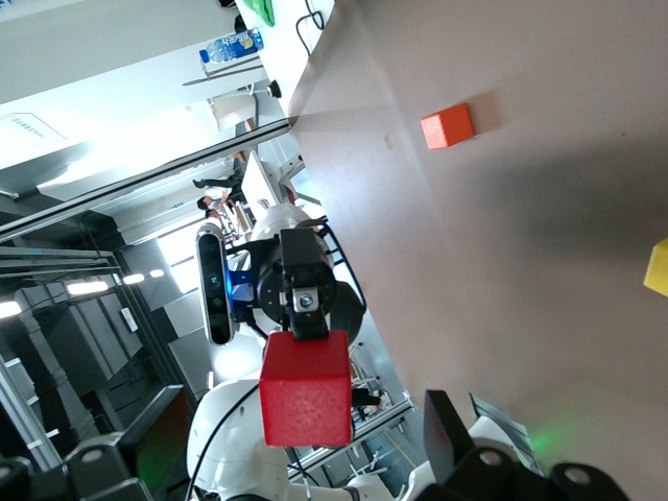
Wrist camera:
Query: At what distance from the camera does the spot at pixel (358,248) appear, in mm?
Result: about 1312 millimetres
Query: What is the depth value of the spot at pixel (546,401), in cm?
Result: about 69.6 centimetres
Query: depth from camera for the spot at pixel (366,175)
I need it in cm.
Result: about 100.4 centimetres
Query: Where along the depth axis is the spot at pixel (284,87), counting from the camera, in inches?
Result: about 51.9 inches
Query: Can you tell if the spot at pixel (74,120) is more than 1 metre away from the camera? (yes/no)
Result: yes
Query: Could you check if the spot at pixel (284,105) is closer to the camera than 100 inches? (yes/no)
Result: yes
